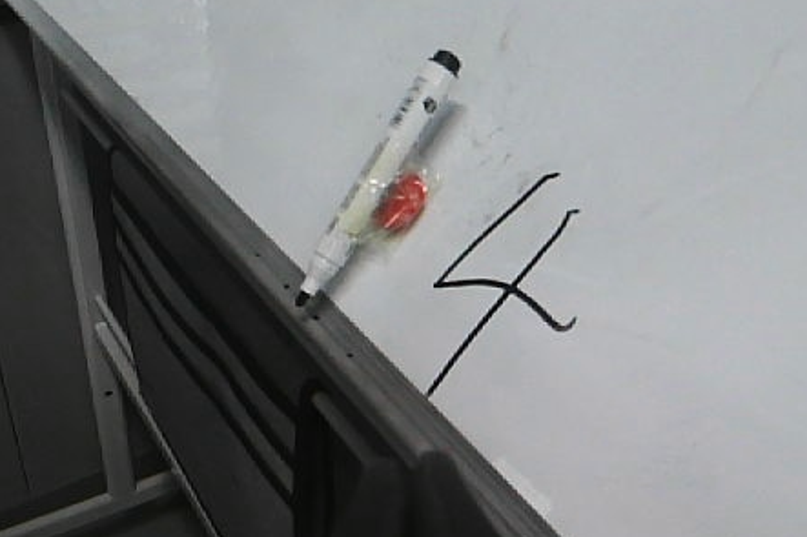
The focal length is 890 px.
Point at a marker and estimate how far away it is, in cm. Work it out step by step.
Location: (427, 95)
Endpoints: (304, 304), (450, 54)
Span in pixels = √((450 − 304)² + (304 − 54)²) = 290 px
Actual span ≈ 12.9 cm
Depth = focal length × actual span ÷ span in pixels = 890 × 12.9 ÷ 290 = 39.6 cm
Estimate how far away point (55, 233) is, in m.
1.089
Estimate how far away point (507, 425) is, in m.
0.326
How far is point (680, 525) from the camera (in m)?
0.275
